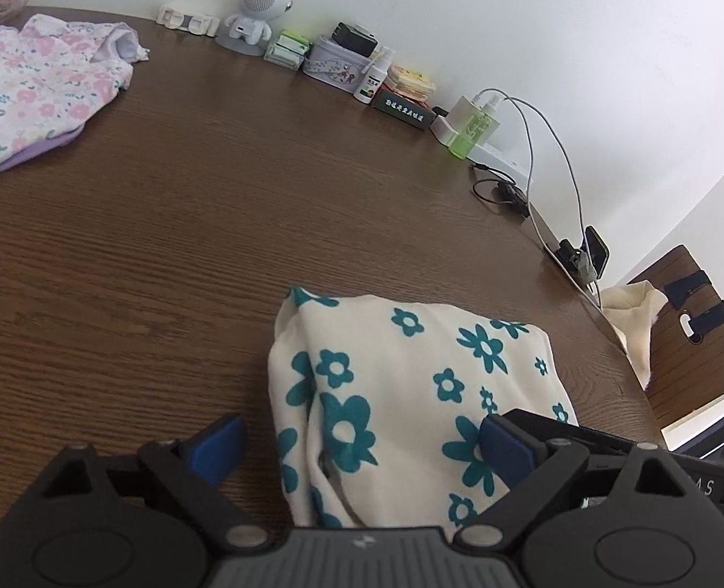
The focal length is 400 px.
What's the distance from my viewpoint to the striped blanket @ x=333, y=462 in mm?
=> This image doesn't seem to have a striped blanket in it.
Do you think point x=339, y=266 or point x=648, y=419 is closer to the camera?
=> Point x=339, y=266.
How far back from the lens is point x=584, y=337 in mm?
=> 414 millimeters.
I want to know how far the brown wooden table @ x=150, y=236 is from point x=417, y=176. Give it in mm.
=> 330 millimeters.
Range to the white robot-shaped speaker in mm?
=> 447 millimeters.
